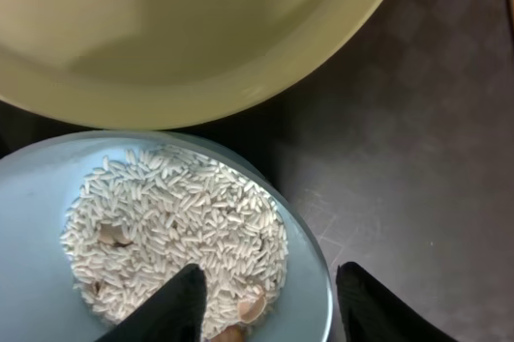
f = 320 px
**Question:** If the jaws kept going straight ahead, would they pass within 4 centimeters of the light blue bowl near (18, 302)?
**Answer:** no

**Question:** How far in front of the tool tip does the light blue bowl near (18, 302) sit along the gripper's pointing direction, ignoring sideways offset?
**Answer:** around 1.0 centimeters

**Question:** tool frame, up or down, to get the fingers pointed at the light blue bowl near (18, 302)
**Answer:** down

